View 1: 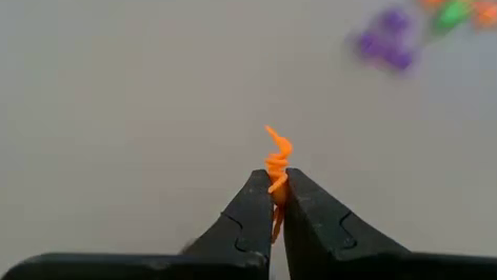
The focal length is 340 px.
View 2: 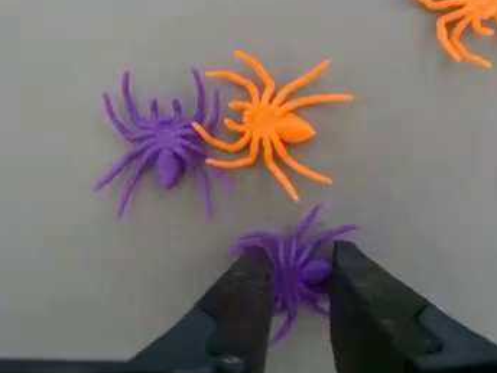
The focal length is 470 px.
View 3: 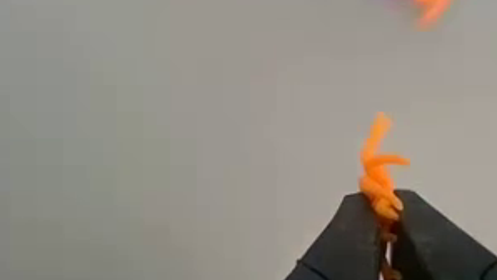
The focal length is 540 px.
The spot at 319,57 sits 202 mm from the camera.
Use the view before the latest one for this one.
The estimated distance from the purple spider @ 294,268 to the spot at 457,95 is 54 mm.
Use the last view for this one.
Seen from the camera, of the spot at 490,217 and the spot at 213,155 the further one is the spot at 490,217.
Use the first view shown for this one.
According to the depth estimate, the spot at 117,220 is 186 mm from the camera.
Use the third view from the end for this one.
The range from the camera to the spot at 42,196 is 183 mm.
